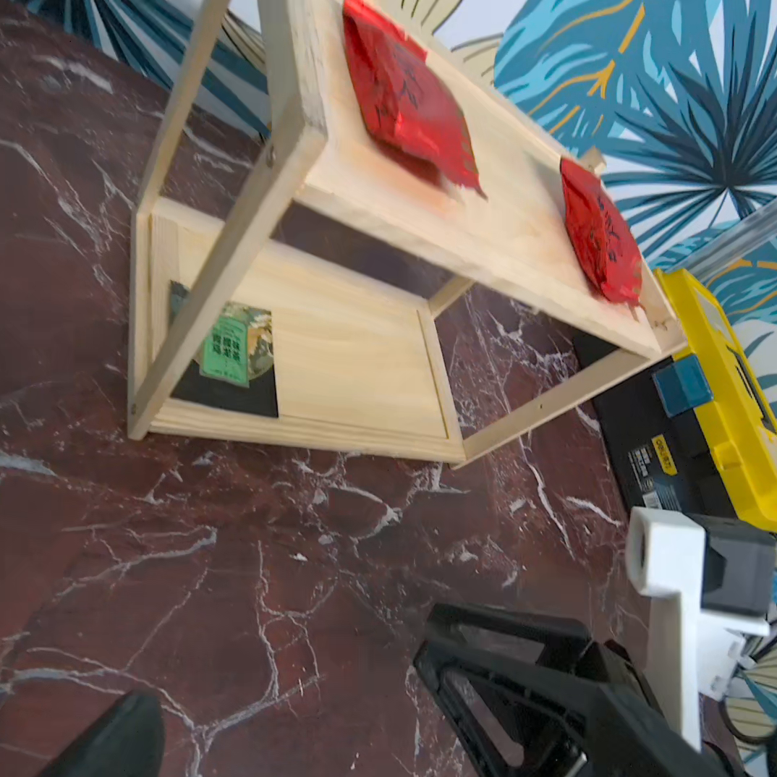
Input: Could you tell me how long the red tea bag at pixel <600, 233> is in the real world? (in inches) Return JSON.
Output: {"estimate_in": 4.0}
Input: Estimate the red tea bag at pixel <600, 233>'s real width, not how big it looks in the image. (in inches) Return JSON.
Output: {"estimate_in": 1.4}
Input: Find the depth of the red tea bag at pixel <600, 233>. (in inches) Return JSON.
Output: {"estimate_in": 12.2}
